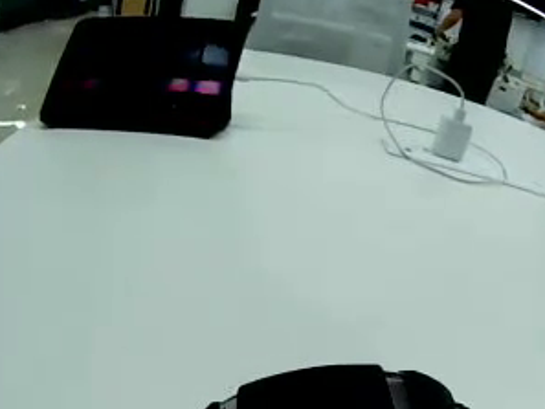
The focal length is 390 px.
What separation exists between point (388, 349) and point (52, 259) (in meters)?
0.223

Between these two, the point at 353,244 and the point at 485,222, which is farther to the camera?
the point at 485,222

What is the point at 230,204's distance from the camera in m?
0.313

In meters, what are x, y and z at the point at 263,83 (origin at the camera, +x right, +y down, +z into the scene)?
(-0.022, -0.219, 0.683)

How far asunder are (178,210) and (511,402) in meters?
0.267

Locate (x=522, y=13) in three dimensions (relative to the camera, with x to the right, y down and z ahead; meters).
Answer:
(3.958, -3.519, 5.081)

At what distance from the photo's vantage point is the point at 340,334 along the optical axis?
0.209 m

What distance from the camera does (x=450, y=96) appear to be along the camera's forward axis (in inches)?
39.78

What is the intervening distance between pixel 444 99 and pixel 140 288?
0.939m

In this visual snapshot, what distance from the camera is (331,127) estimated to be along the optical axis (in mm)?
519

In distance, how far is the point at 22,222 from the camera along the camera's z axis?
261 mm

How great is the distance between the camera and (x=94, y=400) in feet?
0.504

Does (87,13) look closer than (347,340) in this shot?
No

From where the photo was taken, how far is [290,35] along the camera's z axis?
1.089 metres

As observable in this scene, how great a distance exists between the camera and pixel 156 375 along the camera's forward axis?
17.2cm

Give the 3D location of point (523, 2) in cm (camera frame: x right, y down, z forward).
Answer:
(379.6, -356.0, 477.7)

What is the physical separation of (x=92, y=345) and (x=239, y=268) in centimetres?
10.6

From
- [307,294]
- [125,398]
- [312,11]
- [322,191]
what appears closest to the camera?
[125,398]

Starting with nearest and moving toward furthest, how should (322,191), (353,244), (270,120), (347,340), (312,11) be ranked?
(347,340) → (353,244) → (322,191) → (270,120) → (312,11)

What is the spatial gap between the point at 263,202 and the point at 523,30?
710.7 centimetres

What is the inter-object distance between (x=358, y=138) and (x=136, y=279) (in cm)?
36.2

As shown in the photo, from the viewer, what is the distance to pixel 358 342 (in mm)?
205

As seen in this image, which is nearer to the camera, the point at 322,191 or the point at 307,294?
the point at 307,294
